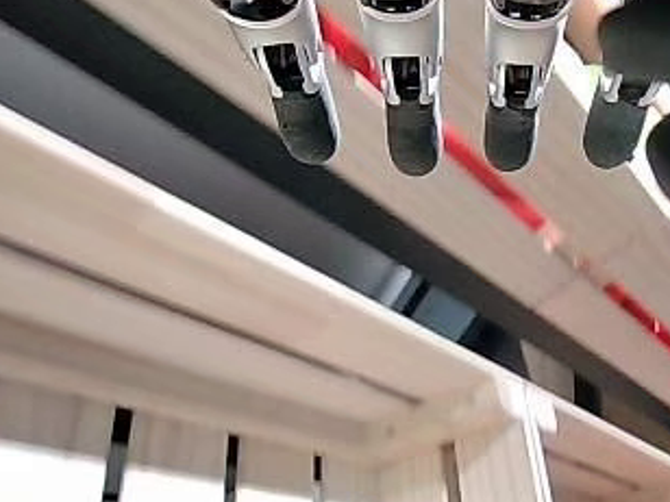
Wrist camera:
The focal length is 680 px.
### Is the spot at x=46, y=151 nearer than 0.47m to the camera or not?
yes

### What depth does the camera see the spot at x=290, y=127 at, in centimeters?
17.7cm

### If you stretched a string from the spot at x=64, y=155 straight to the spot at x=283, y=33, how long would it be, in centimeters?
16.2cm

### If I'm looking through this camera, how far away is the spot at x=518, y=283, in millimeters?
466mm

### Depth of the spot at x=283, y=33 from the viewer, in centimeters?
14.3cm

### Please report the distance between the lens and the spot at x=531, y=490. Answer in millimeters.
437mm

